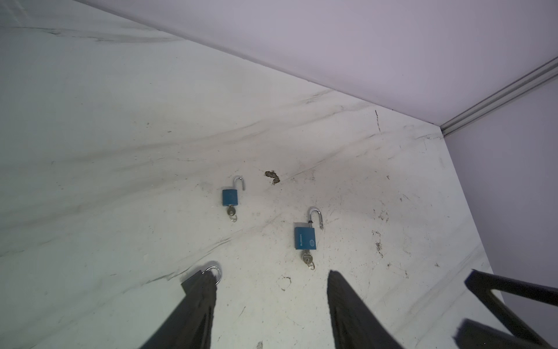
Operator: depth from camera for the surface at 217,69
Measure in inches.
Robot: 17 in.
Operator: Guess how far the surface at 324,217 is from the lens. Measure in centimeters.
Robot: 38 cm.
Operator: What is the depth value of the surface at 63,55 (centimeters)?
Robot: 33 cm.
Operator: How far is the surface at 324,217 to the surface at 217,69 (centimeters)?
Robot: 37 cm.
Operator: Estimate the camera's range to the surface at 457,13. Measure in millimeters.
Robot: 394 mm.
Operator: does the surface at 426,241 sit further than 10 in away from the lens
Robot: Yes.
